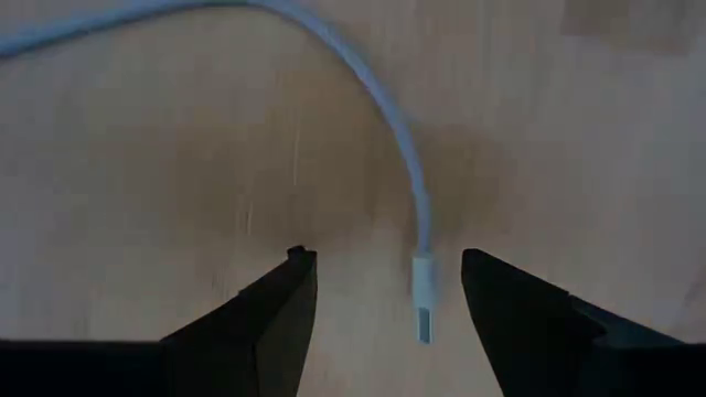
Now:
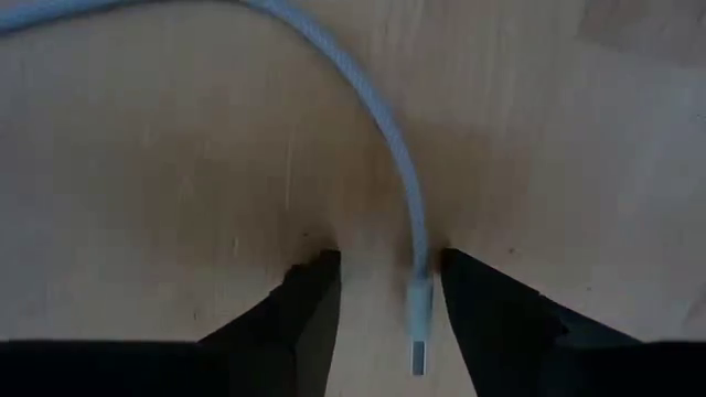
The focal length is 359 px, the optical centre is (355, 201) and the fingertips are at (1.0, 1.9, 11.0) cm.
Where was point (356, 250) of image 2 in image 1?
[361, 231]
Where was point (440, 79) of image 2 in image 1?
[436, 80]
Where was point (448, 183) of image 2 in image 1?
[446, 173]
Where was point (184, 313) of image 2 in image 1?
[204, 282]
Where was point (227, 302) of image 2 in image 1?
[244, 272]
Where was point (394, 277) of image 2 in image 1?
[398, 255]
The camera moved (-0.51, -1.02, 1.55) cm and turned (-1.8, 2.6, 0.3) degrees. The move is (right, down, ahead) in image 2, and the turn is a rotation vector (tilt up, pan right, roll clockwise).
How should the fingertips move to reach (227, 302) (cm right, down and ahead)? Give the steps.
Same point in image 1: (244, 272)
Lens distortion: small
Corrected for the turn = (244, 272) rotated by (1.8, -2.6, -0.3) degrees = (227, 262)
Shift in y = 262 - 302 = -40 px
Pixels from centre = 262 - 201 = 61 px
Depth = (focal length * move down - pixels from centre * move ahead) / shift = (359 * (-1.02) - 61 * 1.55) / (-40) = (-366.18 - 94.55) / (-40) = -460.73 / (-40) = 11.5 cm
Right of the camera = (x - centre x) * depth / focal length = (227 - 355) * 11.5 / 359 = -4.1 cm
Down from the camera = (y - centre y) * depth / focal length = (302 - 201) * 11.5 / 359 = 3.2 cm
Offset = (right, down, depth) - fingertips = (-4.1, 3.2, 11.5) - (1.0, 1.9, 11.0) = (-5.1, 1.3, 0.5) cm
Between the fingers? no
